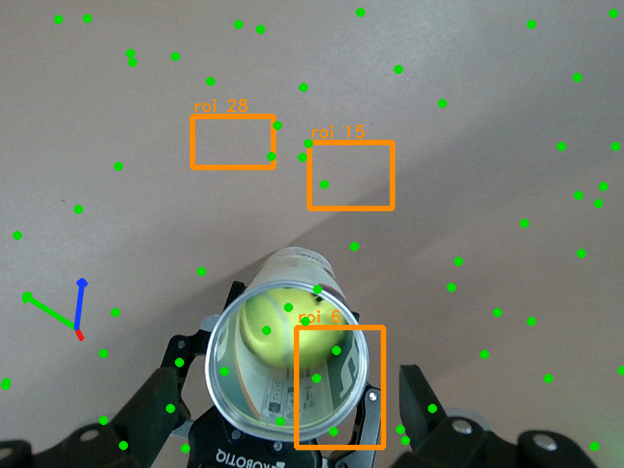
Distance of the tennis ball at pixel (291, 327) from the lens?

0.210 m.

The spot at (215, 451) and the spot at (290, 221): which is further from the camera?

The spot at (290, 221).

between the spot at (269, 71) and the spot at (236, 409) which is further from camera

The spot at (269, 71).

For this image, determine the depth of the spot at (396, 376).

0.408 m.

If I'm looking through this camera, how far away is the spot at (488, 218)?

0.383 m.

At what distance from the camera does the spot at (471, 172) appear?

0.371 m.

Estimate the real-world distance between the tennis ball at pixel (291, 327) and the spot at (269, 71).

0.239 m.

